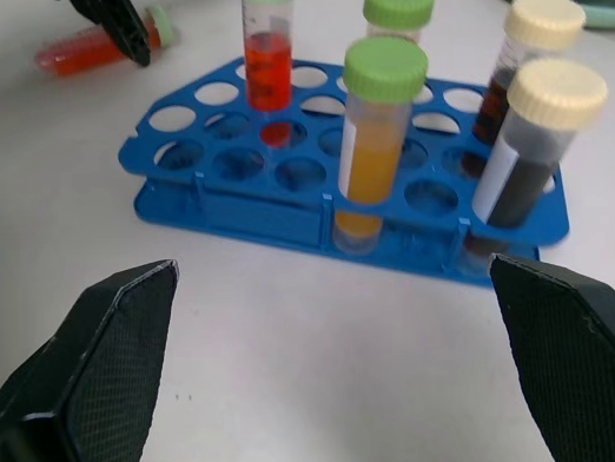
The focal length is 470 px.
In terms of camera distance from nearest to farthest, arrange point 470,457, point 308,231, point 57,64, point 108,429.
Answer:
point 108,429 < point 470,457 < point 308,231 < point 57,64

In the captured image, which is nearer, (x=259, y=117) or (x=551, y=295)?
(x=551, y=295)

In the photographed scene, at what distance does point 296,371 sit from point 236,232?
0.090m

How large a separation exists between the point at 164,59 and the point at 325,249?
9.65 inches

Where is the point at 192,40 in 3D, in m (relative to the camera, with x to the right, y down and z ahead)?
(-0.104, -0.172, 0.420)

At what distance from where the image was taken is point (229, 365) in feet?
0.746

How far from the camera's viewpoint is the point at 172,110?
0.966ft

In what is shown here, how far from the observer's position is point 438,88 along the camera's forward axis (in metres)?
0.310

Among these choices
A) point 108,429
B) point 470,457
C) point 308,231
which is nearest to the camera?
point 108,429

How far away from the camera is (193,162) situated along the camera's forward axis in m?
0.266

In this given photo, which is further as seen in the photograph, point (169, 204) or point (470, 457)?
point (169, 204)

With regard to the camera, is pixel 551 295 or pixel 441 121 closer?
pixel 551 295

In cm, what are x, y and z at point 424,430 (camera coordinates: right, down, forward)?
(5.4, 9.1, 21.0)

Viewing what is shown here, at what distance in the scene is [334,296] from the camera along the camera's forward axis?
25.6 centimetres

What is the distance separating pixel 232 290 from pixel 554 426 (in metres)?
0.198

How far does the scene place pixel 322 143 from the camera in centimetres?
27.4

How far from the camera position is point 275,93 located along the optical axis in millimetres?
281

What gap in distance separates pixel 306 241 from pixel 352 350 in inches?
2.65

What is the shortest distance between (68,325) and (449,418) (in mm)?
193

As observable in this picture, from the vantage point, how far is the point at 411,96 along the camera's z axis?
191 millimetres

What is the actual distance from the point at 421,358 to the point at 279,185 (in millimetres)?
115

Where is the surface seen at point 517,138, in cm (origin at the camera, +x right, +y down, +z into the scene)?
(8.8, -3.9, 19.8)

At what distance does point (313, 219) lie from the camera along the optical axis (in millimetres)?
252
